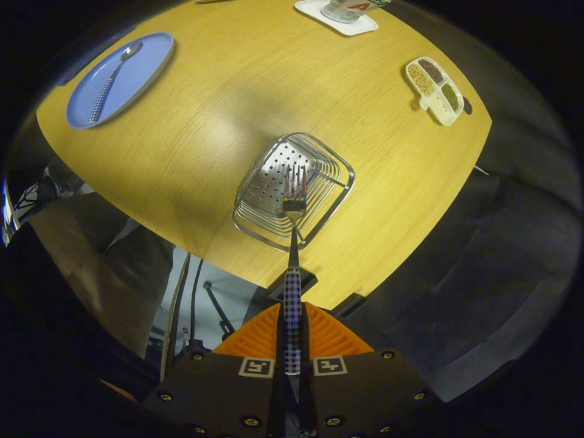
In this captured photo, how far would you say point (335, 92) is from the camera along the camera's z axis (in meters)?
0.211

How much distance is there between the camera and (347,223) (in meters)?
0.296

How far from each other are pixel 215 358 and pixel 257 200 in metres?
0.207

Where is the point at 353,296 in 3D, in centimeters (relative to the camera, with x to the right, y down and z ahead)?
(12.8, 18.5, 36.4)

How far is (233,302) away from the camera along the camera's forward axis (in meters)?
1.138

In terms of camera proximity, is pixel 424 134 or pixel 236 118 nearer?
pixel 236 118

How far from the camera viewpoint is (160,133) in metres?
0.181

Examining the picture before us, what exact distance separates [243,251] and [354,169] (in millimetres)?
208

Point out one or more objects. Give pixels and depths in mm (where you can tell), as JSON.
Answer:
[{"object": "white coaster", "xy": [356, 28]}, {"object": "fork", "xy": [293, 243]}, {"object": "wire cutlery holder", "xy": [270, 182]}, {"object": "blue plate", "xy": [143, 73]}, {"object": "spoon", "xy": [110, 79]}, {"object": "wooden table", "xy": [241, 90], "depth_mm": 191}]

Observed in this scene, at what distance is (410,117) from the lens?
0.239m

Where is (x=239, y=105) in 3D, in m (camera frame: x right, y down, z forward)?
(-0.065, -0.163, 0.199)

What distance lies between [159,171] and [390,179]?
1.106ft

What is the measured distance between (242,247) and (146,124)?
244mm

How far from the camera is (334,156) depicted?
0.758 feet

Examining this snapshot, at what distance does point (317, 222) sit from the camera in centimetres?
27.7

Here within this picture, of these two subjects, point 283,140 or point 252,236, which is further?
point 252,236

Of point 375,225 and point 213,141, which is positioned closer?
point 213,141

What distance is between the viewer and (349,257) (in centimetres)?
32.4
